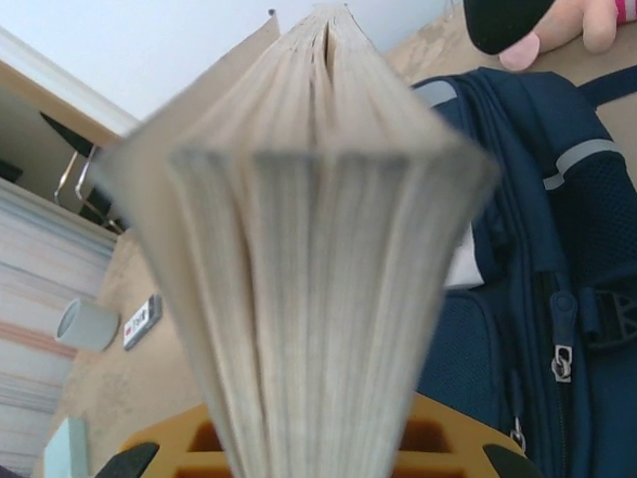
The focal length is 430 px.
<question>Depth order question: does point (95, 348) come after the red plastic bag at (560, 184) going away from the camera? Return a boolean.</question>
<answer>Not in this picture</answer>
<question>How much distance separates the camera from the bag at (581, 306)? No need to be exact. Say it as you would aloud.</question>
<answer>Twenty-three centimetres</answer>
